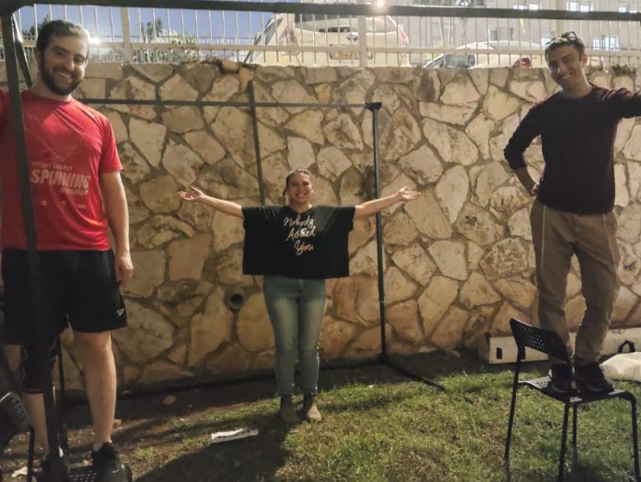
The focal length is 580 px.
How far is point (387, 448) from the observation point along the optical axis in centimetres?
300

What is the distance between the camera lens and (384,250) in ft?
14.8

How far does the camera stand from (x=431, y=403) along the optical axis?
364 cm

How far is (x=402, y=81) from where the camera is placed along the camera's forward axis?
14.9 ft

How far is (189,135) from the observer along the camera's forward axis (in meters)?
4.01

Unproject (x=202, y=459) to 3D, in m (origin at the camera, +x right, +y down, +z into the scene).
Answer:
(-0.61, 1.13, 2.96)

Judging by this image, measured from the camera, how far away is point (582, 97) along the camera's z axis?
9.35 ft

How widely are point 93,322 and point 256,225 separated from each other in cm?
141

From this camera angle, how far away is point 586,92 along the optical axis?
2852mm

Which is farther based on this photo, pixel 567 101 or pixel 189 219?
pixel 189 219

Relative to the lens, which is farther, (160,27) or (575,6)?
(575,6)

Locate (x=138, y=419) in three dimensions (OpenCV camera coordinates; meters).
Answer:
(-1.13, 1.11, 3.53)

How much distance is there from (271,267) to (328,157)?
1.40 metres

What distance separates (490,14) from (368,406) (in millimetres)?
2317

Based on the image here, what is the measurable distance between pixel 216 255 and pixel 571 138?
238 centimetres

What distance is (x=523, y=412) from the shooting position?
3.45 meters

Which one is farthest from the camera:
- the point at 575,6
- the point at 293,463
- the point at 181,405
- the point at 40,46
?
the point at 575,6

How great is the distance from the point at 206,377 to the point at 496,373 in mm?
2120

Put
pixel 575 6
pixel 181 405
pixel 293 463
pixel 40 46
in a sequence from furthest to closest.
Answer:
pixel 575 6
pixel 181 405
pixel 293 463
pixel 40 46

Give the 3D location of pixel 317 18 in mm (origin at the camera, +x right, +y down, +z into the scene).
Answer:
(-36, -2014, 5240)

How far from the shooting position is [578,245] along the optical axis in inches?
114

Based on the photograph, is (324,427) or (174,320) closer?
(324,427)

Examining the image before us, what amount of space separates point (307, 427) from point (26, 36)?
328 cm
